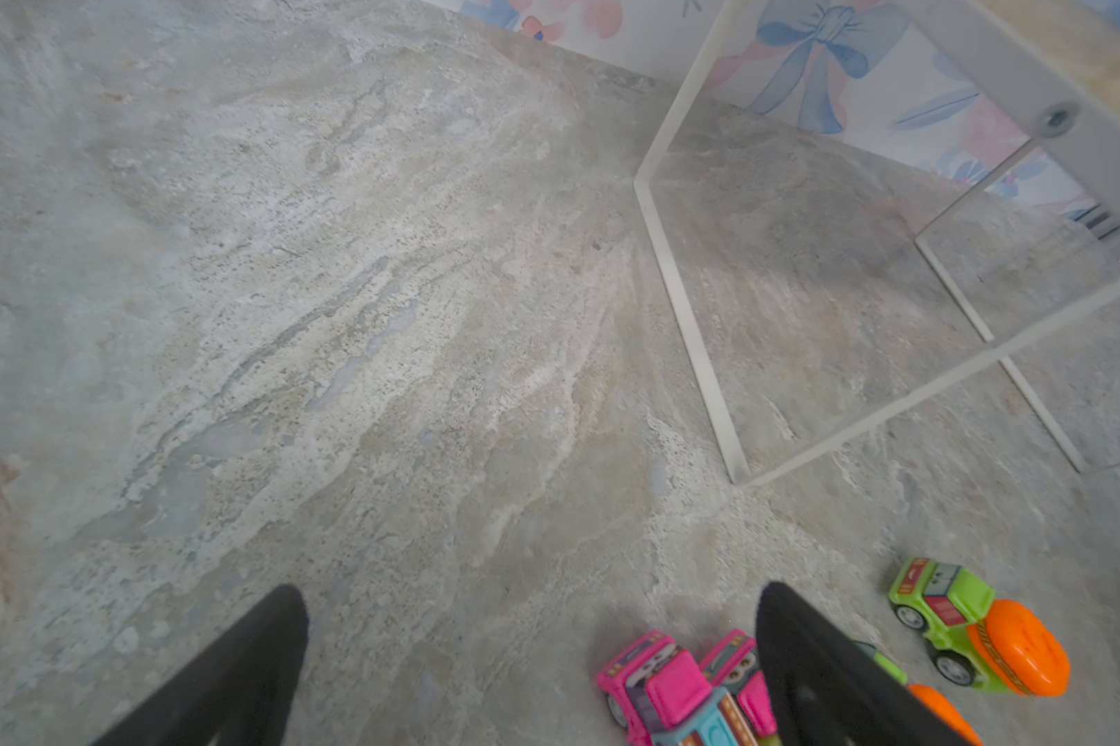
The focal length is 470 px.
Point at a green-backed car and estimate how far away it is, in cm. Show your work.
Pixel: (941, 600)
Edge pixels: (933, 646), (994, 598)
Size in pixels = √((994 - 933)² + (646 - 598)²) = 78 px
Real size ≈ 3.1 cm
Depth = focal length · real size / size in pixels = 470 · 3.1 / 78 = 18.7 cm
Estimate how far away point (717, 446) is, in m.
0.234
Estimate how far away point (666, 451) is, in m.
0.224
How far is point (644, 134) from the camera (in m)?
0.375
